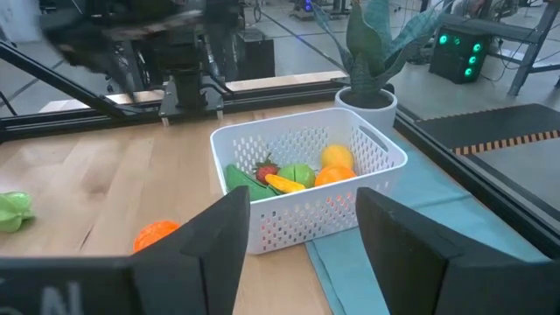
Behind the point at <258, 160>, at a greater camera distance, sits the point at <296, 38>, by 389 cm.
A straight line from the point at <361, 279> to the point at <258, 160> would be 20 cm long.
With the point at <234, 284> set to zero depth, the point at <224, 47> sits at 21 cm.
The point at <313, 282> and the point at <224, 47> are 25 cm apart.
Between the point at <234, 122> and the point at <296, 38>, the distance is 410 cm.
Of the two, the point at <361, 279> and the point at <234, 122>, the one nearest the camera is the point at <361, 279>.
